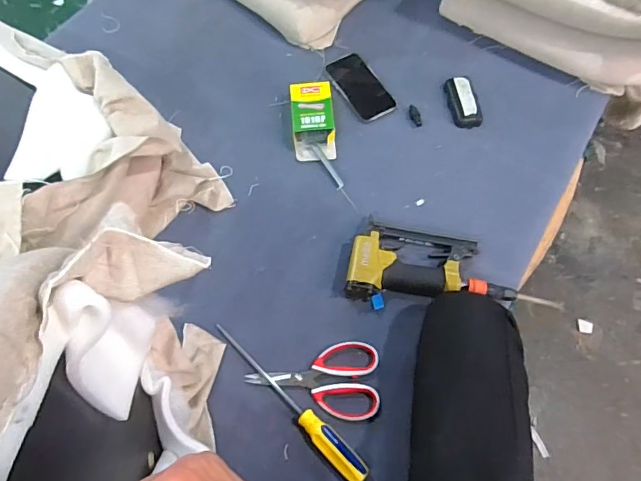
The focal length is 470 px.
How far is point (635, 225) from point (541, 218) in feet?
3.524

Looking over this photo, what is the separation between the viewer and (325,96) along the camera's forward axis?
86.7 cm

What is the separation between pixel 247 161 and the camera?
0.858m

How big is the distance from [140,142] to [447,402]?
1.770 ft

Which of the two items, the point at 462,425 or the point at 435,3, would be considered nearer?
the point at 462,425

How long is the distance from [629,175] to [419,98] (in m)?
1.342

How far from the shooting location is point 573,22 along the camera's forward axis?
81.4 cm

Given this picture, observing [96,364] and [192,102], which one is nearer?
[96,364]

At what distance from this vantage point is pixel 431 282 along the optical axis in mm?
743

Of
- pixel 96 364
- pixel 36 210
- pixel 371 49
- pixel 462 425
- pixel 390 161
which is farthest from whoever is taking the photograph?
pixel 371 49

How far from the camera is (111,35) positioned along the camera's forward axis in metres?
0.993

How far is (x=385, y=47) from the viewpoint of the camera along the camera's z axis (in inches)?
37.23

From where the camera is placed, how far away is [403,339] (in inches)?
27.69

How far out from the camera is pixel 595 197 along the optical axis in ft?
5.360

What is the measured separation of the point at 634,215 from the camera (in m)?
1.604

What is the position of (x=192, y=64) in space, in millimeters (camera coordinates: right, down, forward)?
(-263, -362, 961)

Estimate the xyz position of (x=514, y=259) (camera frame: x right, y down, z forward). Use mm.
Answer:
(306, 29, 747)

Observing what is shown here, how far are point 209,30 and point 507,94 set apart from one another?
62.5cm

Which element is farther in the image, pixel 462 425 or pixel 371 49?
pixel 371 49

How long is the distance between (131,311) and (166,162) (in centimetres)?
41.6

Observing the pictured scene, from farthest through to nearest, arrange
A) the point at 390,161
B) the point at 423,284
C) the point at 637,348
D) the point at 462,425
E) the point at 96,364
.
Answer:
1. the point at 637,348
2. the point at 390,161
3. the point at 423,284
4. the point at 462,425
5. the point at 96,364

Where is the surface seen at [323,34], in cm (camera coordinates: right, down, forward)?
(0.5, -42.3, 95.8)

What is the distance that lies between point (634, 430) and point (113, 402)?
141.6 centimetres
